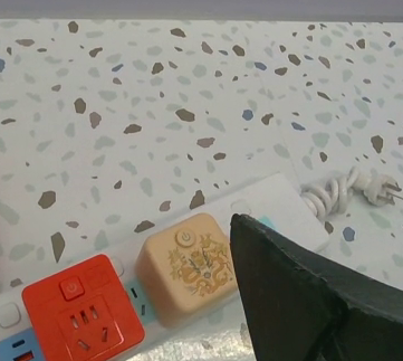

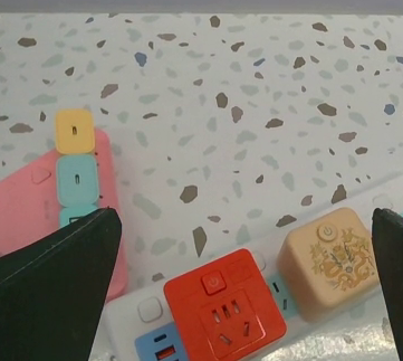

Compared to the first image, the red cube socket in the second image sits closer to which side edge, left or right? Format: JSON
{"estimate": "right"}

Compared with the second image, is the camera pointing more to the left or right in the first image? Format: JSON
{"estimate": "right"}

